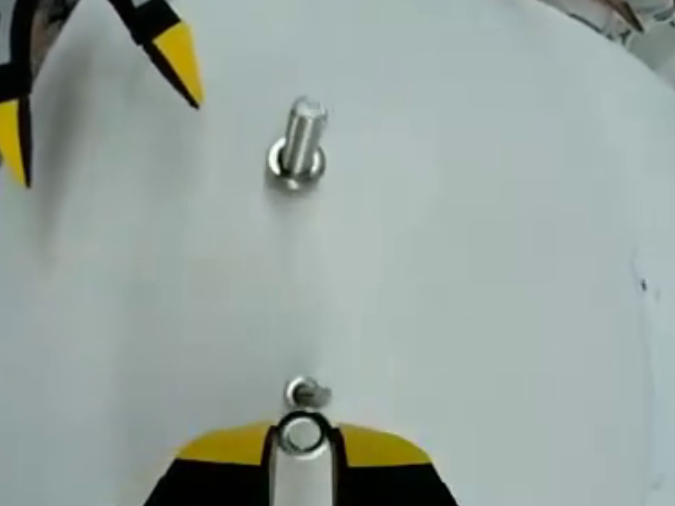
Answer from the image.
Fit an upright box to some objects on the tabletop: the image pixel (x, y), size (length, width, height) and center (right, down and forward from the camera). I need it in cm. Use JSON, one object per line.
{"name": "silver metal bolt", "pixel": [297, 158], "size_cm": [3.3, 2.8, 6.7], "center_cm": [-2.2, -5.9, 21.2]}

